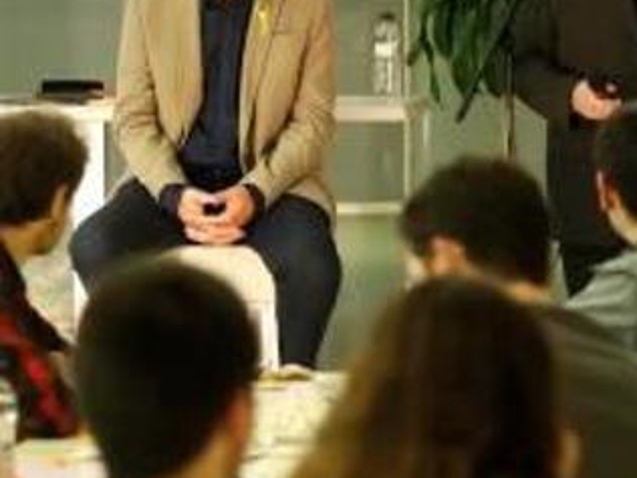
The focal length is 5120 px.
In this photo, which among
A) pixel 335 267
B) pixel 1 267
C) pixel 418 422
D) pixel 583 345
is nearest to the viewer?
pixel 418 422

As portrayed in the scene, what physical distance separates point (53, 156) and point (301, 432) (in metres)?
0.62

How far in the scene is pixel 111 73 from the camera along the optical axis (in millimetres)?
15318

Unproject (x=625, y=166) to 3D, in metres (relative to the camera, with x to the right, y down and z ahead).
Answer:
(0.51, -0.12, 8.43)

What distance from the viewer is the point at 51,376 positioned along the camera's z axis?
825cm

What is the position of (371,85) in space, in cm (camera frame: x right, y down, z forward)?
(16, -45, 1518)

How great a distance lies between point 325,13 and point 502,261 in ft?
18.9

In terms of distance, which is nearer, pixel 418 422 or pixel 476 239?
pixel 418 422

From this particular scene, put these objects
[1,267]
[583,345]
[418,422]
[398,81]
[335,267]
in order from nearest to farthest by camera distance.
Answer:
[418,422]
[583,345]
[1,267]
[335,267]
[398,81]

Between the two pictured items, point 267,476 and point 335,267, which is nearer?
point 267,476

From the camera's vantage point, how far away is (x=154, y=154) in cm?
1253

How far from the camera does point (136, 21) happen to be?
12810mm

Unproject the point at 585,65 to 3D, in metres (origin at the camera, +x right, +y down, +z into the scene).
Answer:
(0.68, -0.44, 12.99)

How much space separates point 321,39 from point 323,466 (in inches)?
311

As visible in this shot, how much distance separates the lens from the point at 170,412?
186 inches

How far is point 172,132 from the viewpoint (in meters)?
12.7

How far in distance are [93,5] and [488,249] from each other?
328 inches

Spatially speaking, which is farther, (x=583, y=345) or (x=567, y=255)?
(x=567, y=255)

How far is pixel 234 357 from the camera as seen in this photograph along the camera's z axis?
4.80 meters

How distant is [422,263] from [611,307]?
746 millimetres

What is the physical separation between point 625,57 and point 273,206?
1022 mm

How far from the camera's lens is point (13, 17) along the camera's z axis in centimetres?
1530

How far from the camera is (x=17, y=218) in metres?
8.30
